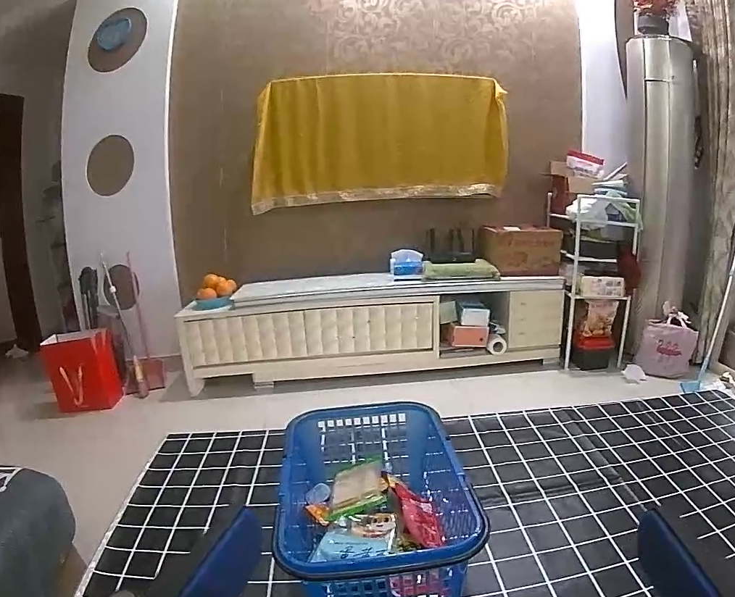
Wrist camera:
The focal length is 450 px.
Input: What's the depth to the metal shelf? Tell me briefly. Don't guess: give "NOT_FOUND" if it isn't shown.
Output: Maybe 1.79 meters.
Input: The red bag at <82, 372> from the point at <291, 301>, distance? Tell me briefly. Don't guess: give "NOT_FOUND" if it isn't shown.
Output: Looks like 1.08 meters.
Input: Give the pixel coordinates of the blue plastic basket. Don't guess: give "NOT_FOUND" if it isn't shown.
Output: <377, 515>
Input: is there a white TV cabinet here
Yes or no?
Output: Yes
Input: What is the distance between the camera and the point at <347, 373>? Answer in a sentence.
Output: It's about 1.92 meters away.
